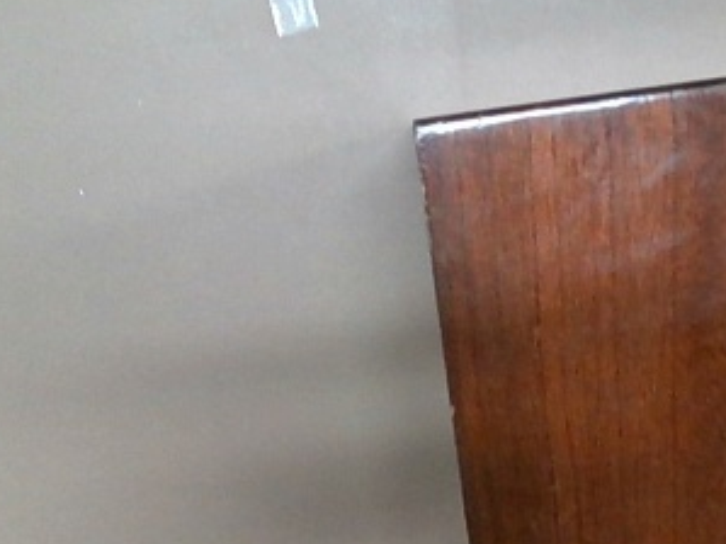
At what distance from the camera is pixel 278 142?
0.567 m

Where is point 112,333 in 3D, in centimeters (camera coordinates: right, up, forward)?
(-15.4, -3.9, 58.8)

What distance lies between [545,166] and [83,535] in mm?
413

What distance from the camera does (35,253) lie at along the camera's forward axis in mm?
583

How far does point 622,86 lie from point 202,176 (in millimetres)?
253

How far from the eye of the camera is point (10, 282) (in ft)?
1.922

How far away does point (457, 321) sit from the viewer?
0.364m

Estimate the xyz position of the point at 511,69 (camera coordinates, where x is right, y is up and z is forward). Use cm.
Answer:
(8.6, 11.7, 55.6)

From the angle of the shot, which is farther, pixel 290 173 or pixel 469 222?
pixel 290 173

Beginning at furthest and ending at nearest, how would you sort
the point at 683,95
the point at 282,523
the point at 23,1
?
1. the point at 282,523
2. the point at 23,1
3. the point at 683,95

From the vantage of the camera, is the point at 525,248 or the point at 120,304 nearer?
the point at 525,248

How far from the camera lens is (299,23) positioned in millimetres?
558

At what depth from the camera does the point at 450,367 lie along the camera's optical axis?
0.367 metres

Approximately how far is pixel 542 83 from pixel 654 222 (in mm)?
219

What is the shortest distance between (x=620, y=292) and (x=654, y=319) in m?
0.017

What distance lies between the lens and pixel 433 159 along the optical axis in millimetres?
356

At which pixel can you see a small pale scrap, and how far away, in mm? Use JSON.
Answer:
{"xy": [292, 3], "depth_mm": 556}

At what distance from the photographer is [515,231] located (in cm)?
35.8
